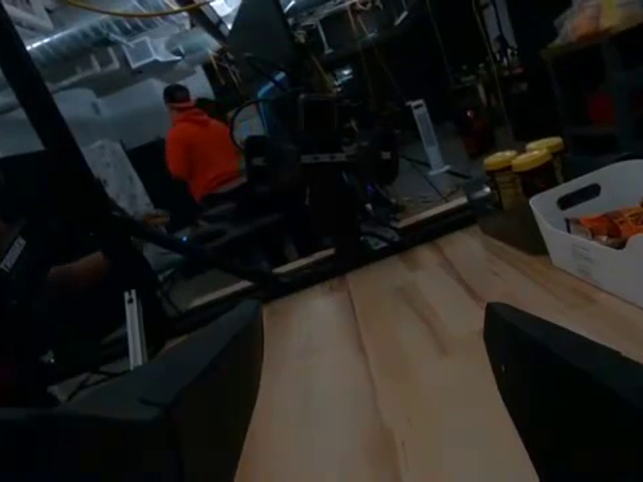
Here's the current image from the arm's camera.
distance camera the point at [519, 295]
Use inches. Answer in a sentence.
The distance from the camera to the point at [519, 295] is 17.9 in.

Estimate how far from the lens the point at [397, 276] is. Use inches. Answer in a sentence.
Along the camera's viewing axis, the point at [397, 276] is 24.4 in out.

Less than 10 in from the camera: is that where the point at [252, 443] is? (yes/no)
no

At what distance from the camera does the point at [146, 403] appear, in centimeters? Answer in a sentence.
The point at [146, 403] lies at roughly 6.0 cm from the camera.

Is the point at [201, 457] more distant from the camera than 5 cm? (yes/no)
yes

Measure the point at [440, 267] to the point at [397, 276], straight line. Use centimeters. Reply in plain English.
Straight-line distance, the point at [440, 267] to the point at [397, 276]: 6.3 cm.

